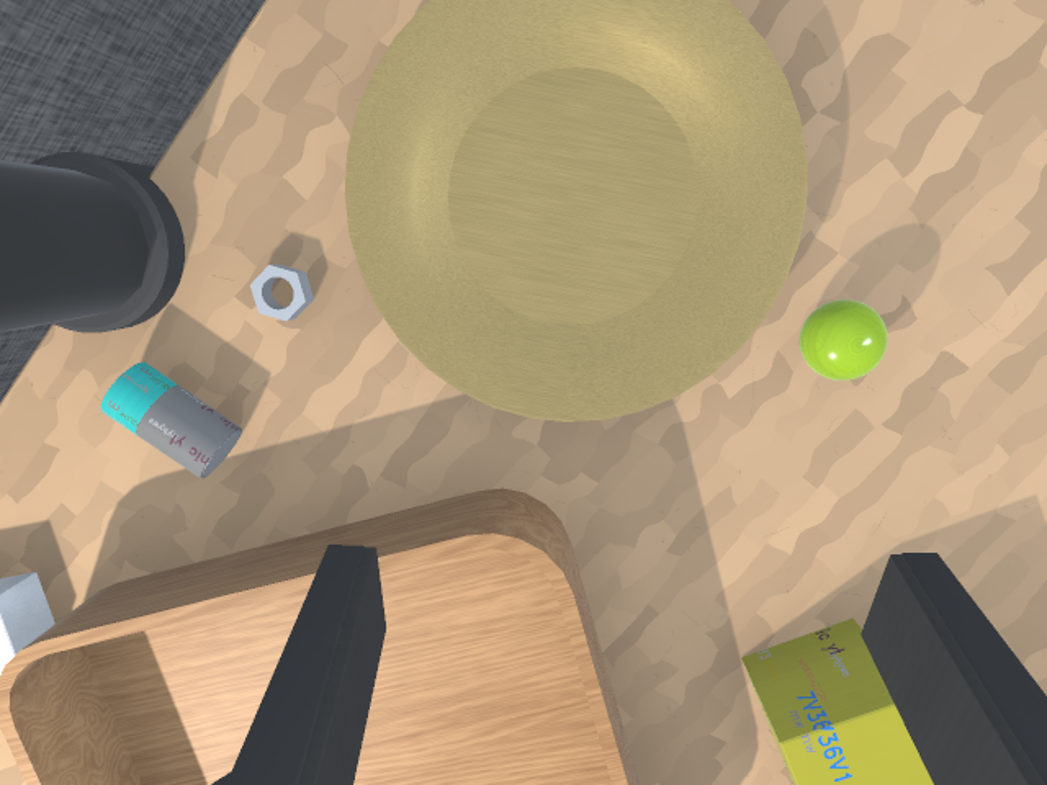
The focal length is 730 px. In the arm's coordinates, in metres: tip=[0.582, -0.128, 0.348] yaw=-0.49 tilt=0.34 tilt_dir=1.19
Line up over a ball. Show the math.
Ball: at (843, 339)
Where the gripper would land: (575, 339)
Error right in the image ≈ 0.125 m
Error up in the image ≈ 0.006 m
Image right, in the arm's axes = (cos(yaw), sin(yaw)) = (cos(-0.49), sin(-0.49)) = (0.882, -0.471)
Image up, in the arm's axes = (-sin(yaw), cos(yaw)) = (0.471, 0.882)
Move = error right · image right + error up · image up = 0.125 · (0.882, -0.471) + 0.006 · (0.471, 0.882) = (0.113, -0.054) m
Goal = tip + move = (0.582, -0.128) + (0.113, -0.054) = (0.695, -0.182) m
Distance to move = √(0.113² + (-0.054)²) = 0.125 m
Lined up before the move (within 0.02 m)? 0.125 ≥ 0.02, so no
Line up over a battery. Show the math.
Battery: at (170, 419)
Where the gripper would land: (575, 339)
Error right in the image ≈ -0.205 m
Error up in the image ≈ -0.041 m
Image right, in the arm's axes = (cos(yaw), sin(yaw)) = (cos(-0.49), sin(-0.49)) = (0.882, -0.471)
Image up, in the arm's axes = (-sin(yaw), cos(yaw)) = (0.471, 0.882)
Move = error right · image right + error up · image up = -0.205 · (0.882, -0.471) + (-0.041) · (0.471, 0.882) = (-0.200, 0.060) m
Goal = tip + move = (0.582, -0.128) + (-0.200, 0.060) = (0.382, -0.068) m
Distance to move = √((-0.200)² + 0.060²) = 0.209 m
Lined up before the move (within 0.02 m)? 0.209 ≥ 0.02, so no
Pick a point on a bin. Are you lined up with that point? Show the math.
Bin: at (437, 684)
Where the gripper would land: (575, 339)
Error right in the image ≈ -0.074 m
Error up in the image ≈ -0.205 m
Image right, in the arm's axes = (cos(yaw), sin(yaw)) = (cos(-0.49), sin(-0.49)) = (0.882, -0.471)
Image up, in the arm's axes = (-sin(yaw), cos(yaw)) = (0.471, 0.882)
Move = error right · image right + error up · image up = -0.074 · (0.882, -0.471) + (-0.205) · (0.471, 0.882) = (-0.162, -0.146) m
Goal = tip + move = (0.582, -0.128) + (-0.162, -0.146) = (0.420, -0.274) m
Distance to move = √((-0.162)² + (-0.146)²) = 0.218 m
Lined up (within 0.02 m)? 0.218 ≥ 0.02, so no
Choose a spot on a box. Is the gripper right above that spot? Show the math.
Box: at (833, 712)
Where the gripper would land: (575, 339)
Error right in the image ≈ 0.127 m
Error up in the image ≈ -0.170 m
Image right, in the arm's axes = (cos(yaw), sin(yaw)) = (cos(-0.49), sin(-0.49)) = (0.882, -0.471)
Image up, in the arm's axes = (-sin(yaw), cos(yaw)) = (0.471, 0.882)
Move = error right · image right + error up · image up = 0.127 · (0.882, -0.471) + (-0.170) · (0.471, 0.882) = (0.032, -0.210) m
Goal = tip + move = (0.582, -0.128) + (0.032, -0.210) = (0.614, -0.338) m
Distance to move = √(0.032² + (-0.210)²) = 0.212 m
Lined up (within 0.02 m)? 0.212 ≥ 0.02, so no
